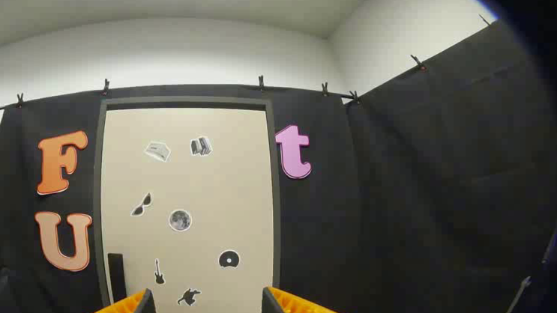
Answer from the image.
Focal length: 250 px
Question: Looking at this photo, what's the depth of the short dark handle at pixel (116,276) (centimetres)?
Answer: 30.3 cm

Question: Looking at this photo, what's the depth of point (415,150) (centimetres)?
Answer: 92.9 cm

Question: Looking at this photo, what's the depth of point (93,160) (centimetres)?
Answer: 79.3 cm

Question: Looking at this photo, what's the depth of the shoe cabinet at pixel (188,241) (centimetres)?
Answer: 38.8 cm

